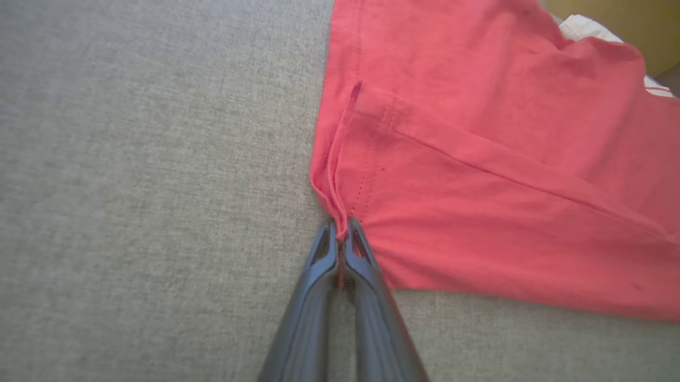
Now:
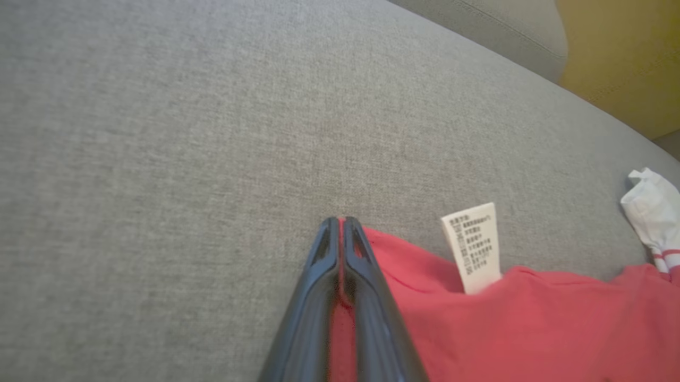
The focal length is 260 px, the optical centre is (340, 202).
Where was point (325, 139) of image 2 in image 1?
out of view
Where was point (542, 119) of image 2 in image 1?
out of view
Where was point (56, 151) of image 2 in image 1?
out of view
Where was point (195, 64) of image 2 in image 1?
out of view
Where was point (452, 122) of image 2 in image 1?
out of view
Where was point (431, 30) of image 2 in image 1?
out of view
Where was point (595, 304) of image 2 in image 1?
[523, 30]
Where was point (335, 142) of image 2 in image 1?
out of view
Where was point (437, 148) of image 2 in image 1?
out of view
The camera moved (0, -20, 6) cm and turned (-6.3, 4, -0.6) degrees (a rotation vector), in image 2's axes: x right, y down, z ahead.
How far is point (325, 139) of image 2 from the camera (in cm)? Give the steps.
Match in image 1: out of view, so can't triangulate
Depth by eye ≈ 11.2 cm
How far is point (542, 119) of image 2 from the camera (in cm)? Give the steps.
Match in image 1: out of view, so can't triangulate
Depth by eye ≈ 19.5 cm
